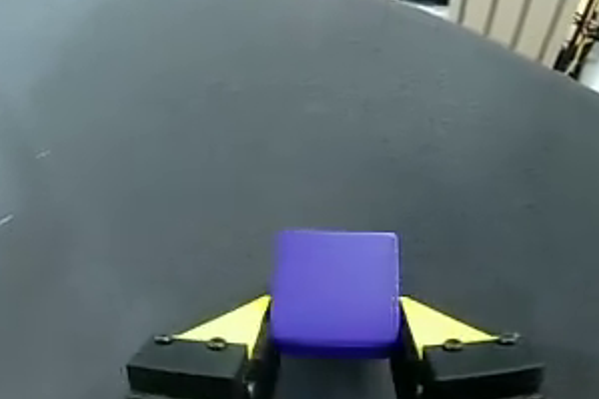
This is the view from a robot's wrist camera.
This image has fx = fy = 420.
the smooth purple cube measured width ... 3 cm
